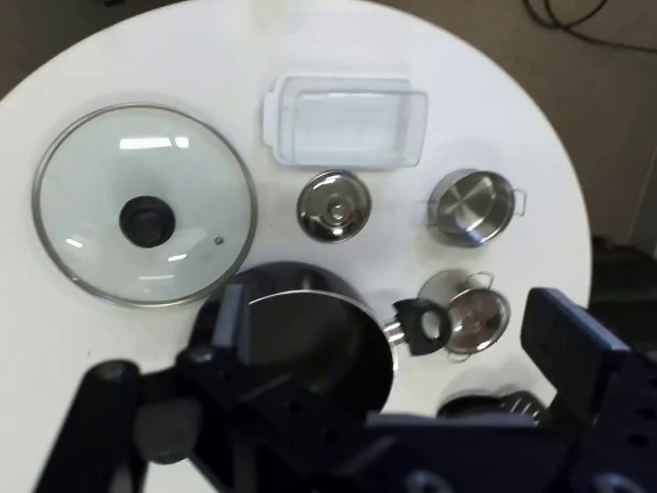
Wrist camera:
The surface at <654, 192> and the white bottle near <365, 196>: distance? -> No white bottle in view
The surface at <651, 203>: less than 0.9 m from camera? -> No
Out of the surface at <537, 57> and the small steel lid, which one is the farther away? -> The surface at <537, 57>
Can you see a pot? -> Yes
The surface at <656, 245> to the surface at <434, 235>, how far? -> 1.311 m
